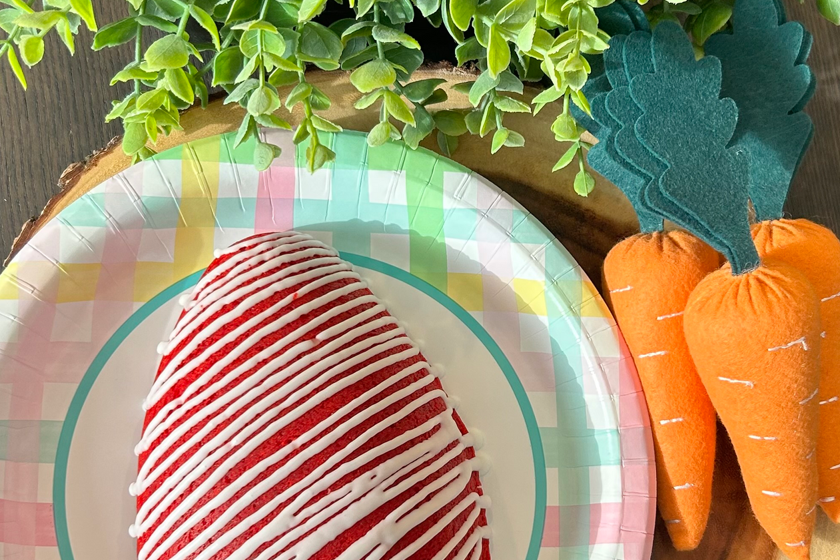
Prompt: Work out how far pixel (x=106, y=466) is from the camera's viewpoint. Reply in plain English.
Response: Roughly 42.3 cm from the viewpoint.

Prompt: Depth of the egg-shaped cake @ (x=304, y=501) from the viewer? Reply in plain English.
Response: It's about 37.9 cm away.

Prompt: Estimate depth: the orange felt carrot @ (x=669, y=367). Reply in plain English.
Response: About 41.5 cm from the camera.

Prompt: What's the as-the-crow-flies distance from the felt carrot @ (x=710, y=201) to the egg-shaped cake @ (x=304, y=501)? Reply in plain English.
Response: Roughly 15.9 cm in a straight line.

